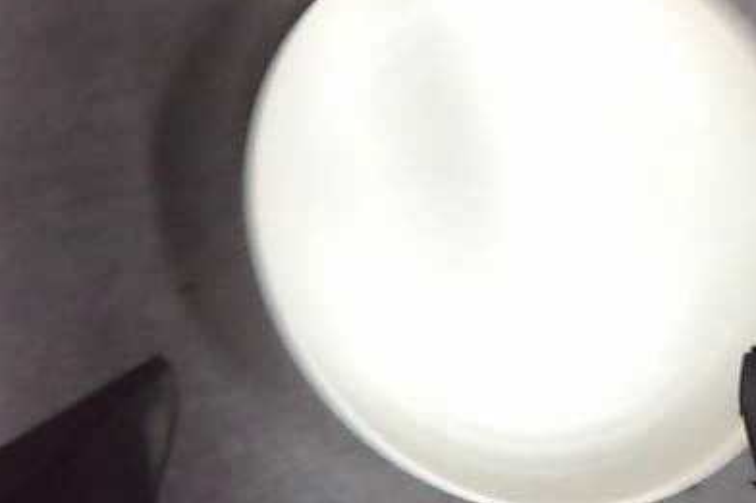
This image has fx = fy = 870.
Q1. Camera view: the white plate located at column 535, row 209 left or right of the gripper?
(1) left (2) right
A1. (2)

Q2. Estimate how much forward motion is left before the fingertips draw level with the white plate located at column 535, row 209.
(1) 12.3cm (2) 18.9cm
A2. (2)

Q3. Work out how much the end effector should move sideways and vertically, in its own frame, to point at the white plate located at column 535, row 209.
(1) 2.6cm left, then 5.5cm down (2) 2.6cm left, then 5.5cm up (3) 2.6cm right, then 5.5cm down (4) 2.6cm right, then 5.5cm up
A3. (3)

